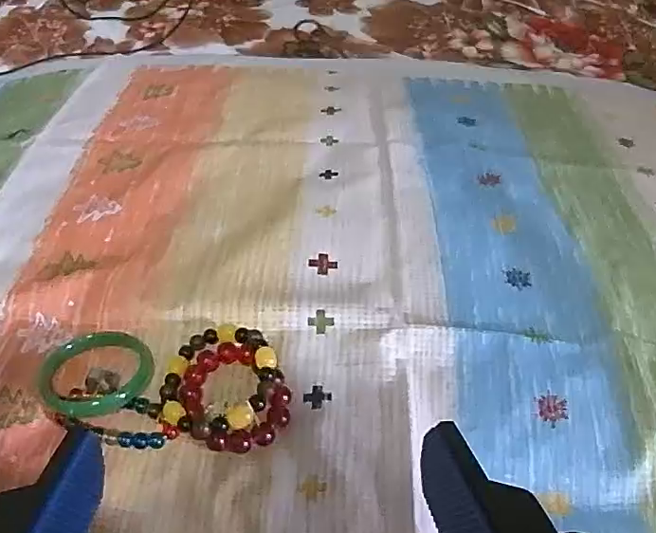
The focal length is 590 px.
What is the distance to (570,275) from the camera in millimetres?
405

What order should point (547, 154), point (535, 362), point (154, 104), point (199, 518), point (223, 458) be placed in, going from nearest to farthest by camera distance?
point (199, 518), point (223, 458), point (535, 362), point (547, 154), point (154, 104)

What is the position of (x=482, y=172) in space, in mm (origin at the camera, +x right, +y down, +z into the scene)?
(137, -83, 499)

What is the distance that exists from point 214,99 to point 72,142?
0.155m

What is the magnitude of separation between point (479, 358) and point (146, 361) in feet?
0.662

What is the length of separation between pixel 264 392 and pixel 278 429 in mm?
22

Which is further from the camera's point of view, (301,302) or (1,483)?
(301,302)

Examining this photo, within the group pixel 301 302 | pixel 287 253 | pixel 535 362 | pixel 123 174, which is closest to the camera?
pixel 535 362

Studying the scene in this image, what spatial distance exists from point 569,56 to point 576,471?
605mm

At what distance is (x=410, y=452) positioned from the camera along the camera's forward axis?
0.970 ft

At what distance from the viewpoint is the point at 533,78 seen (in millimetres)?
665

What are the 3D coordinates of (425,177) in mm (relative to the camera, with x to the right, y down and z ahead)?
(83, -75, 486)

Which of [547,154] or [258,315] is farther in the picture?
[547,154]

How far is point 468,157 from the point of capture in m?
0.516

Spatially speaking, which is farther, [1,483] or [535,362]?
[535,362]

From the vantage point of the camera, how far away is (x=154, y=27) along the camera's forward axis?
2.416ft

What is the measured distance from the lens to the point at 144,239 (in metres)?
0.423

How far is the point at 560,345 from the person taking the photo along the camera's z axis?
35.4cm

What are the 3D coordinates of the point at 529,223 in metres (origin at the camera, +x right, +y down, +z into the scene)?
(0.162, -0.035, 0.448)

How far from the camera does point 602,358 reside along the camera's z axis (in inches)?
13.61

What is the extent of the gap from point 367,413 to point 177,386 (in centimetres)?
11.1

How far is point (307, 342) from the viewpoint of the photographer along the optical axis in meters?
0.350

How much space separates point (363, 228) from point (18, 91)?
1.577ft
